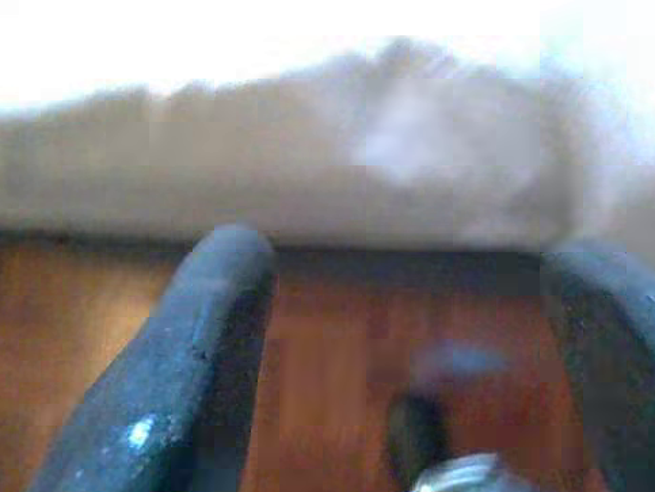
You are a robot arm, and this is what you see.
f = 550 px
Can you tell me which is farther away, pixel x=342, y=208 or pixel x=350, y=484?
Pixel x=350, y=484
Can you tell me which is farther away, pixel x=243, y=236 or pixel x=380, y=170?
Pixel x=380, y=170
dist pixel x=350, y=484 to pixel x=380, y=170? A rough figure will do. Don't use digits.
Forty-eight centimetres
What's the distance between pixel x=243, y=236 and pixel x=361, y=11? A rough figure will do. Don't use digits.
Nineteen centimetres
